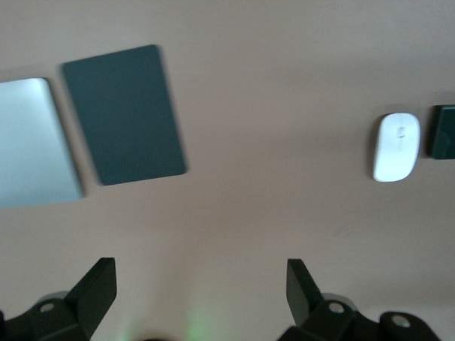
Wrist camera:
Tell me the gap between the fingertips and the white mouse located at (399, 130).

Approx. 40.9 cm.

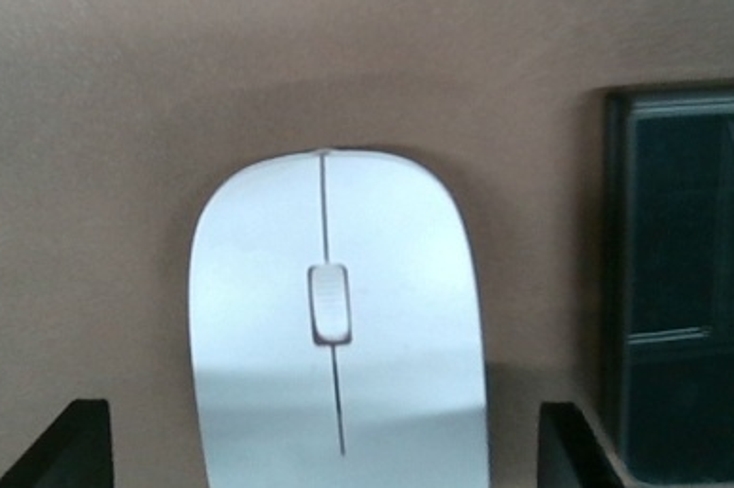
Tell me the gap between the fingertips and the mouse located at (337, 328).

Approx. 4.3 cm.

